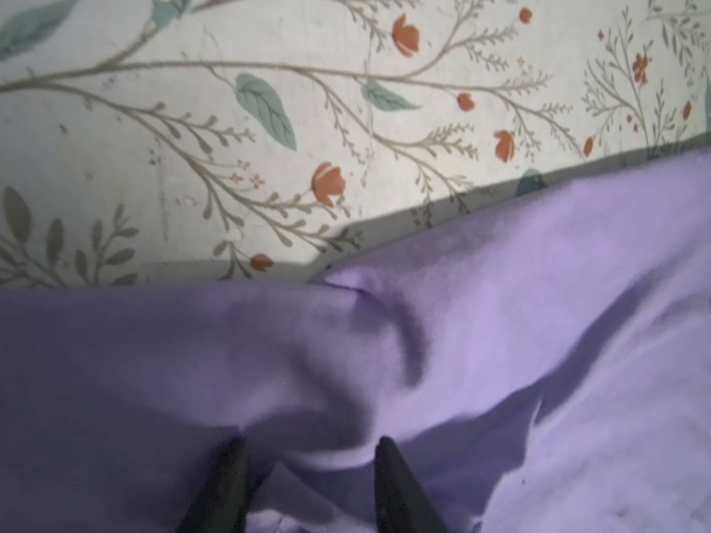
In the approach direction, what's the distance between the fingertips and the lavender cloth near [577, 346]?
6.0 centimeters
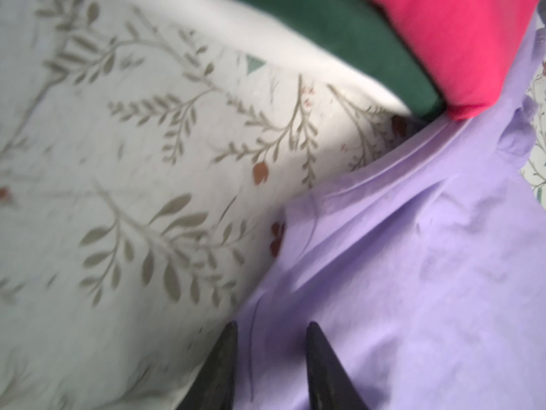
In the approach direction, what's the distance between the fingertips and the lavender cloth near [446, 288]?
5.0 centimeters
